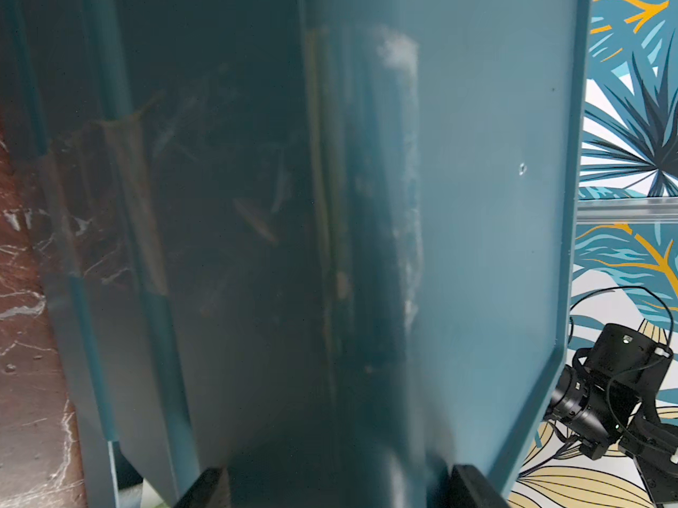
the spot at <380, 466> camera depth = 6.6 cm.
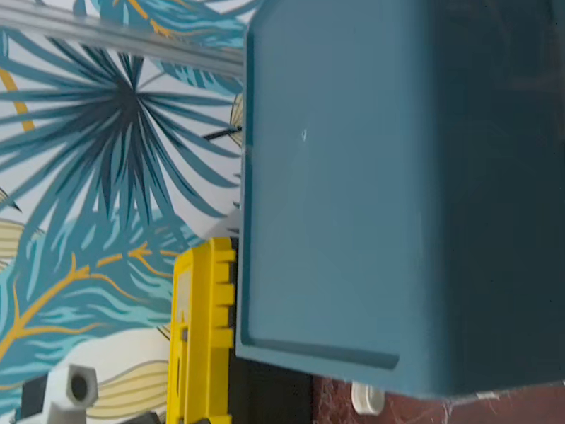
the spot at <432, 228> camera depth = 13.8 cm.
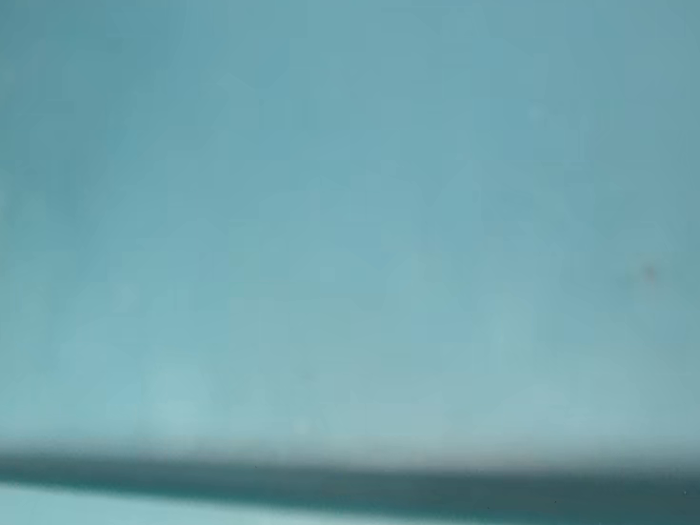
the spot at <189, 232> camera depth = 6.9 cm.
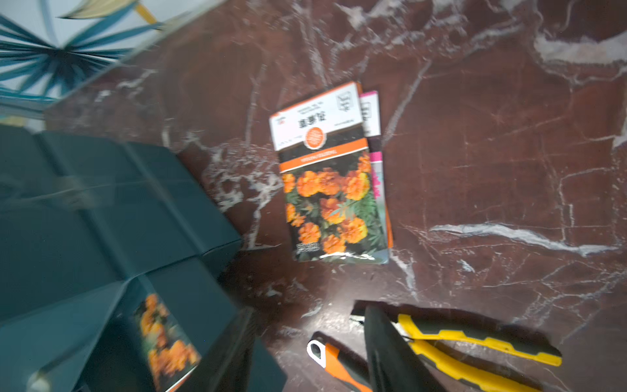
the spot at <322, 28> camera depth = 26.6 cm.
